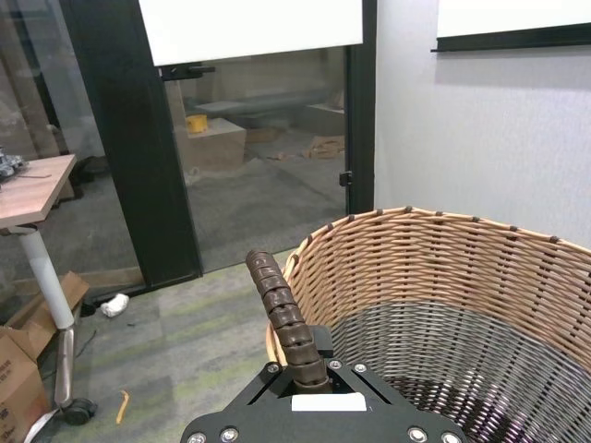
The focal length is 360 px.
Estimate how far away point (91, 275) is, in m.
1.677
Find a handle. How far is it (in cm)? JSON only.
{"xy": [305, 360], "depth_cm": 9.8}
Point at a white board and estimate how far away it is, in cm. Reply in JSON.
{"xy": [189, 31], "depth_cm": 143.9}
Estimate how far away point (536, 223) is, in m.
1.251
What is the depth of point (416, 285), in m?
0.348
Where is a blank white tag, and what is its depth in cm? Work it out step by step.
Location: (315, 401)
Opposite edges: (292, 401), (365, 401)
Apparent size = 365 - 292 = 73 px
True size ≈ 1.8 cm
Distance from the camera = focal length · true size / apparent size = 360 · 1.8 / 73 = 8.9 cm
